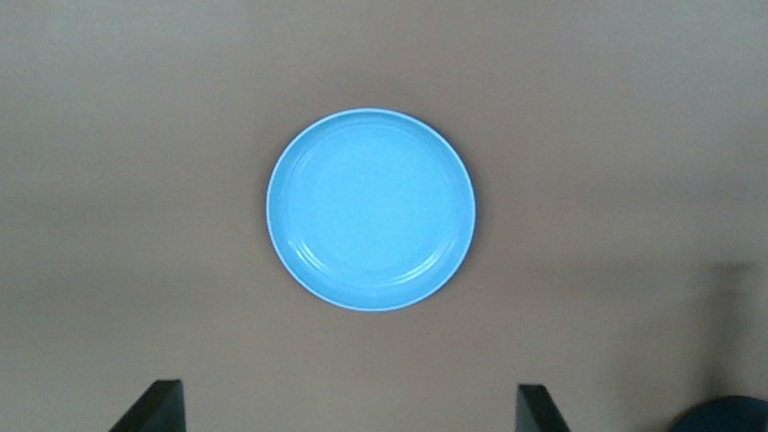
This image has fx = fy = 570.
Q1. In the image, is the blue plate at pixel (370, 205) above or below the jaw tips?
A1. above

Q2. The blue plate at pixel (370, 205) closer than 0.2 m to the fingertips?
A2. no

